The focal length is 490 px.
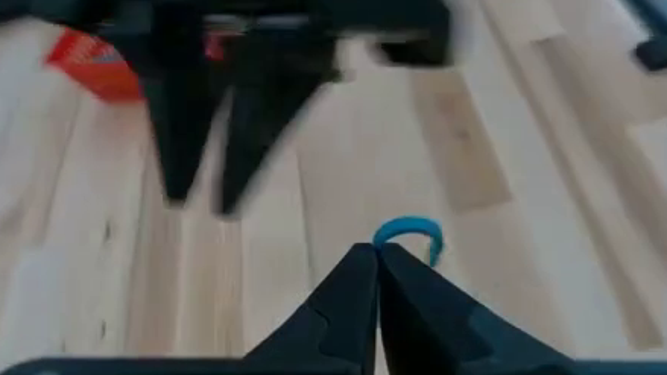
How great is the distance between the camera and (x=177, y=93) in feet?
0.696

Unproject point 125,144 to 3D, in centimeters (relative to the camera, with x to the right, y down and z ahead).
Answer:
(-17.2, -3.5, 40.6)

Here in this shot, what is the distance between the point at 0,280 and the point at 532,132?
0.389 metres

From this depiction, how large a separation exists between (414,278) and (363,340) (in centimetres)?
2.4

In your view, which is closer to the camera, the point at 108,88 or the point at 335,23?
the point at 335,23

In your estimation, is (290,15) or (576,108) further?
(576,108)

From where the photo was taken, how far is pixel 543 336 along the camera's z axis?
0.259 metres

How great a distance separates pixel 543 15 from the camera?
39.2cm

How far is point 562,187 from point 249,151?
206mm

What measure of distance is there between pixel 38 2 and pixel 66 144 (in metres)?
0.224

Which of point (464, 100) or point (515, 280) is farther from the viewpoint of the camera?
point (464, 100)

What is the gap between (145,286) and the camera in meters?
0.326

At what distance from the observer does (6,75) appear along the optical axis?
500 mm

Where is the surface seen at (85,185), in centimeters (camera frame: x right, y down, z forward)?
(-19.6, -0.1, 38.8)

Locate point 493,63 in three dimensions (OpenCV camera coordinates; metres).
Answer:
(0.122, -0.096, 0.375)

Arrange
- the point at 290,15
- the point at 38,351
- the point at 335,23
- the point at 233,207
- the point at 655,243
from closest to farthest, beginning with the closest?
the point at 335,23 → the point at 290,15 → the point at 233,207 → the point at 655,243 → the point at 38,351

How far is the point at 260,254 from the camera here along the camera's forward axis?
322mm

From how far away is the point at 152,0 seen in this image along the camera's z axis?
203mm

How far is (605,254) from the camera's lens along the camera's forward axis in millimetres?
276

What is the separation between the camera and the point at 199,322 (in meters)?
0.304

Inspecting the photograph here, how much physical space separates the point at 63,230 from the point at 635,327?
0.379 meters

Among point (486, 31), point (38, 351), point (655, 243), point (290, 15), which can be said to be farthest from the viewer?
point (486, 31)

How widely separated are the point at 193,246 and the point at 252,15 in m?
0.189
